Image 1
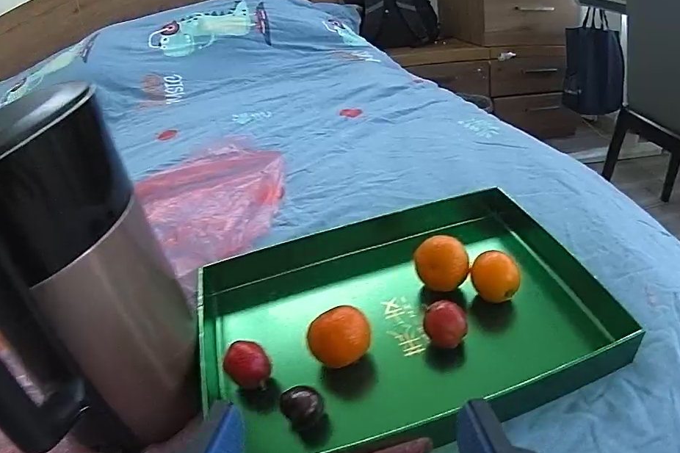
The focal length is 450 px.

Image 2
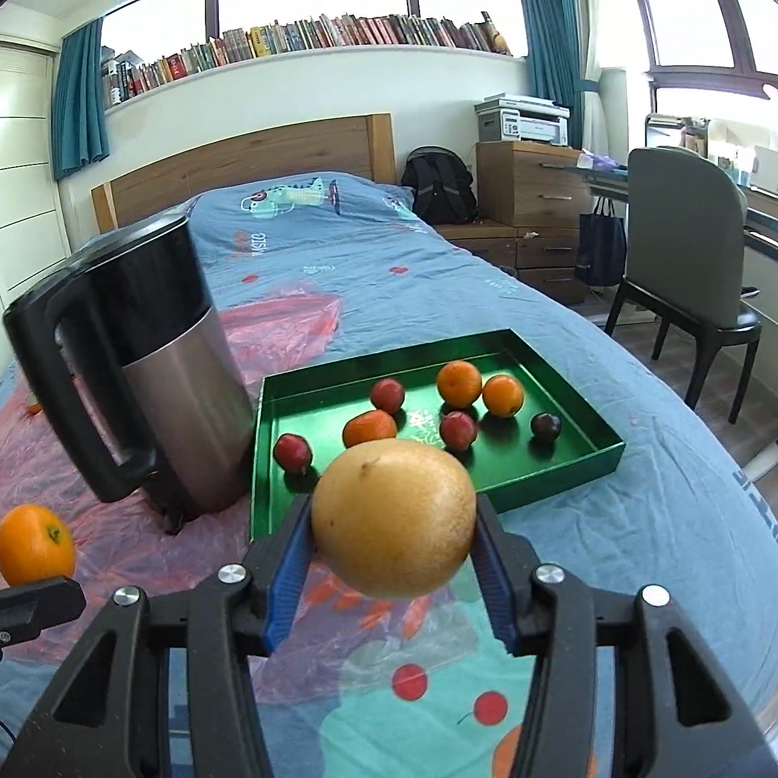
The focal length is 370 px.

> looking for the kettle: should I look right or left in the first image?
left
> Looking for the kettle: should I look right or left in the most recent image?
left
